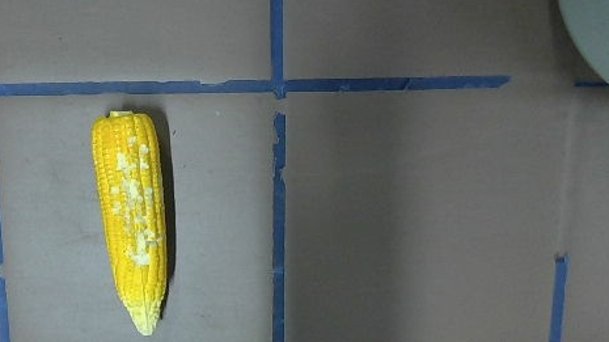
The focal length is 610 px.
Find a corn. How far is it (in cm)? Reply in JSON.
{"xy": [125, 144], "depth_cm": 45.1}
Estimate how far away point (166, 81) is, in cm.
48.4
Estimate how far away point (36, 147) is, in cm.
49.6
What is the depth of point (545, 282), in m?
0.512
